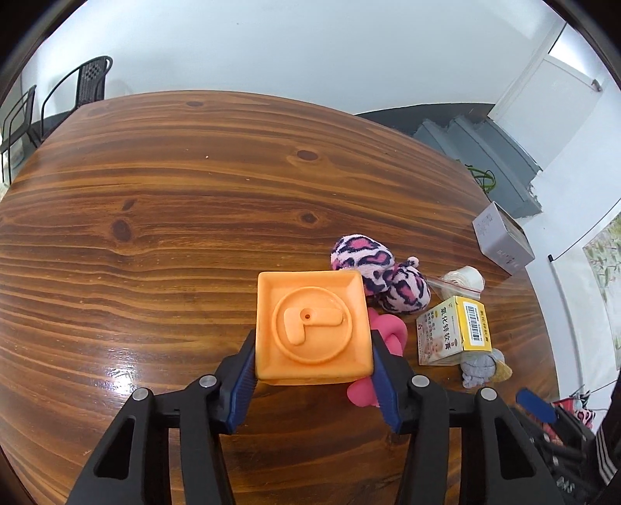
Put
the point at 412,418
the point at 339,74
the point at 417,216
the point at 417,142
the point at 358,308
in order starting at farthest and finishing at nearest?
the point at 339,74 > the point at 417,142 > the point at 417,216 > the point at 358,308 > the point at 412,418

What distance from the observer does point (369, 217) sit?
253 mm

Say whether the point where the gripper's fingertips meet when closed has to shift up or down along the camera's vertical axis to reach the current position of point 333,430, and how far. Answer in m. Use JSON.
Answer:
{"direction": "down", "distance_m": 0.071}

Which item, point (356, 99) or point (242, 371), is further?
point (356, 99)

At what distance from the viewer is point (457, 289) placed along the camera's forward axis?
0.658 ft

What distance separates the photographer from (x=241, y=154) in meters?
0.242

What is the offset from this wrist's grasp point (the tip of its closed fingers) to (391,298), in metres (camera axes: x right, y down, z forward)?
(0.057, -0.016, 0.041)

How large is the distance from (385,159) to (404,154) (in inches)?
3.15

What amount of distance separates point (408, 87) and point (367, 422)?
1.822m

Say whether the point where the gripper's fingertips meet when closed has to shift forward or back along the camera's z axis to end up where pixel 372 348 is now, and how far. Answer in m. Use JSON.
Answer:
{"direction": "back", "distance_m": 0.029}

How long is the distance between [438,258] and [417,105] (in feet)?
5.502

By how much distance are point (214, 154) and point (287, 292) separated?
0.698 feet

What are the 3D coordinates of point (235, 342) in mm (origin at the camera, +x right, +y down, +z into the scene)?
(-52, 46, 147)

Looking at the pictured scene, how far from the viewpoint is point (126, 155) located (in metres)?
0.192

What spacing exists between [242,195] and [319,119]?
0.246m

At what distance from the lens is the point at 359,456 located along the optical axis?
0.129 metres

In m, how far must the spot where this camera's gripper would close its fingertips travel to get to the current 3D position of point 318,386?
0.046

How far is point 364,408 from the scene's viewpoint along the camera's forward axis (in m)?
0.150

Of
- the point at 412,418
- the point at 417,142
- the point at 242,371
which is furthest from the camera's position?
the point at 417,142

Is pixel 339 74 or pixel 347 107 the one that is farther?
pixel 347 107

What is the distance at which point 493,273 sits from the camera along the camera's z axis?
297mm

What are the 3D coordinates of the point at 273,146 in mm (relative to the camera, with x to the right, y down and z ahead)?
(-51, -160, 269)

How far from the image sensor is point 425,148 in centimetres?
45.9

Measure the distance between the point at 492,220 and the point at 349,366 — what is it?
0.358 meters

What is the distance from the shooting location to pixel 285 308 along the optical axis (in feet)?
0.352

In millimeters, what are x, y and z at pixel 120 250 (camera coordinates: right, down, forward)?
(-157, -18, 146)

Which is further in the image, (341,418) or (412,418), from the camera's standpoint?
(341,418)
